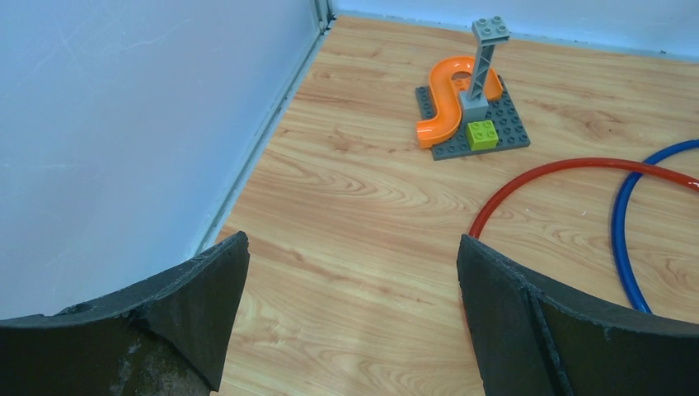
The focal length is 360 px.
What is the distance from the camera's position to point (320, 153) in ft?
1.644

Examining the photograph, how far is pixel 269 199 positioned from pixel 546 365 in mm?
426

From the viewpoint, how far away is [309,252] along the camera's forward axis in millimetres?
432

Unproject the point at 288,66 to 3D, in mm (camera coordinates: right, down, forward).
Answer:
(-115, -232, 610)

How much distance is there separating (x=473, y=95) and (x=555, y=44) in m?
0.220

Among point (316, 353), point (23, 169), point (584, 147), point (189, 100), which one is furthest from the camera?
point (584, 147)

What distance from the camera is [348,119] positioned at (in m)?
0.525

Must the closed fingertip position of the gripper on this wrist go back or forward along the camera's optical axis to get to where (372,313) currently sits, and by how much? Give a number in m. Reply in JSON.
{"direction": "forward", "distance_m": 0.241}

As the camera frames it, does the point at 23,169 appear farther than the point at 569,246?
No

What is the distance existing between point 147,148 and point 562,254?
1.563ft

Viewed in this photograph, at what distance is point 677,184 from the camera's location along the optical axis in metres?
0.426

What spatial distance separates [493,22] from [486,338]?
373mm

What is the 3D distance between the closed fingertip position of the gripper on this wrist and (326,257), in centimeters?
28.4

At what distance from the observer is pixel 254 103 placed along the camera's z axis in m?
0.548

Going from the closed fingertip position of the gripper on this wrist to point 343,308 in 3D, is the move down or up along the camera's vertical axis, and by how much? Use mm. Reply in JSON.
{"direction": "down", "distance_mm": 102}

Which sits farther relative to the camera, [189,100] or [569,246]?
[189,100]

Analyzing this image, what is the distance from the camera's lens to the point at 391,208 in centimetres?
44.9

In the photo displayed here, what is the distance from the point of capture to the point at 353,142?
1.654 ft

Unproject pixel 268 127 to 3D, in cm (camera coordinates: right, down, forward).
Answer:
(-13.5, -11.4, 54.8)

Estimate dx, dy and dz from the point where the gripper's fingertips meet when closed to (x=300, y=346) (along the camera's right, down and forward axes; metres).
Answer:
(-0.058, 0.138, 0.232)

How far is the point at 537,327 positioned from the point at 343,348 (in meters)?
0.322

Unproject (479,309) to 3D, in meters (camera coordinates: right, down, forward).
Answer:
(0.042, 0.037, 0.122)

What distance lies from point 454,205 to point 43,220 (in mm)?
417

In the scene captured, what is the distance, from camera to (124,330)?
0.220 ft

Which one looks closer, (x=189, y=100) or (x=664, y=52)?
(x=189, y=100)

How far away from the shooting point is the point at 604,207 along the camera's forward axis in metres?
0.421

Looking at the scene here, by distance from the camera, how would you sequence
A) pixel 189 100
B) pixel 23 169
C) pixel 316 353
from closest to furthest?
1. pixel 23 169
2. pixel 316 353
3. pixel 189 100
